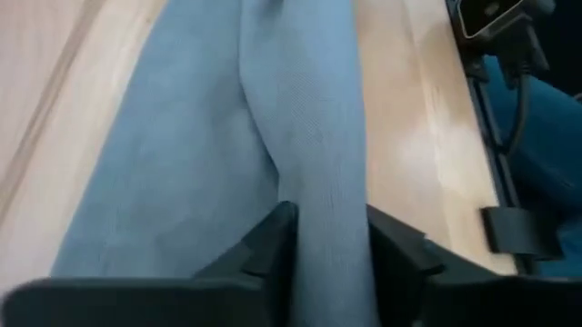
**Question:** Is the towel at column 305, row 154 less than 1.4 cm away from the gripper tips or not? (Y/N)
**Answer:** N.

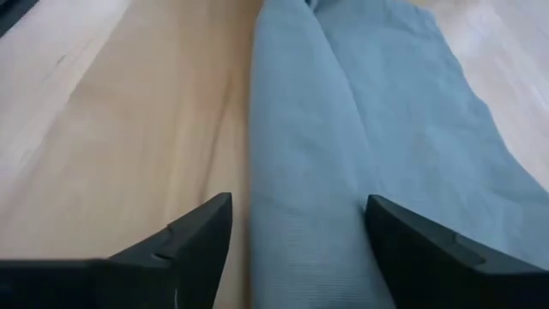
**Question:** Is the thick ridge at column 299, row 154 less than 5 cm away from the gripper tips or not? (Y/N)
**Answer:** Y.

